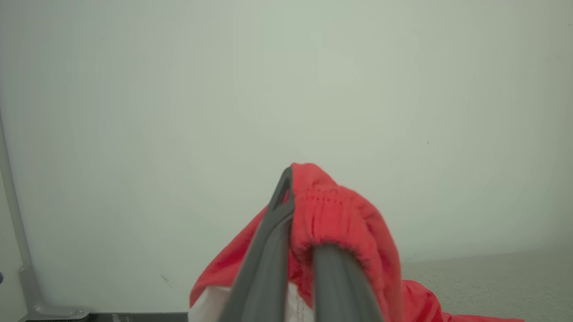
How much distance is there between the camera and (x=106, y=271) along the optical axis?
868 millimetres

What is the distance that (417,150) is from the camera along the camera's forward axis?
2.518 ft

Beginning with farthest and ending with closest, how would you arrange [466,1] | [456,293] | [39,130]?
[39,130]
[466,1]
[456,293]

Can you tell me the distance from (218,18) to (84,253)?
0.94 meters

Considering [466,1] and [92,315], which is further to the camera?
[92,315]

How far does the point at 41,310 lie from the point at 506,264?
58.82 inches

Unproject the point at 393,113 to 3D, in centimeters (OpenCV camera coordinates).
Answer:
(32.8, -14.5, 75.9)

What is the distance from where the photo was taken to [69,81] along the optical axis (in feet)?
2.64

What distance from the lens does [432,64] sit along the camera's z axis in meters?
0.73

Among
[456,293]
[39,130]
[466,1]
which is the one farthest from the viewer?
[39,130]

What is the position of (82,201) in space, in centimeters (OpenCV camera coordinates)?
(-71.9, 14.2, 84.4)

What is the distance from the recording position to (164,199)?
838 millimetres

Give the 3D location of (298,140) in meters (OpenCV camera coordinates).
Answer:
(0.038, -0.064, 0.798)

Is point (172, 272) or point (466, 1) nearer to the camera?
point (466, 1)

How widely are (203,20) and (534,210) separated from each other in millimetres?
1227

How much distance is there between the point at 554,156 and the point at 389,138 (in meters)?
0.55

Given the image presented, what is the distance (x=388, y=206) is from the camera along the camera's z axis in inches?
31.06

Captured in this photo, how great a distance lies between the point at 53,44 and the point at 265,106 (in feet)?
2.31

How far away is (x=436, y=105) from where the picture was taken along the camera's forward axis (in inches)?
29.44

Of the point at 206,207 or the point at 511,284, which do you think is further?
the point at 206,207

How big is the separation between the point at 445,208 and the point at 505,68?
1.481 feet

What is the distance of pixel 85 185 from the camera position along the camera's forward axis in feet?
2.75

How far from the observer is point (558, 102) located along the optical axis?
2.380 ft
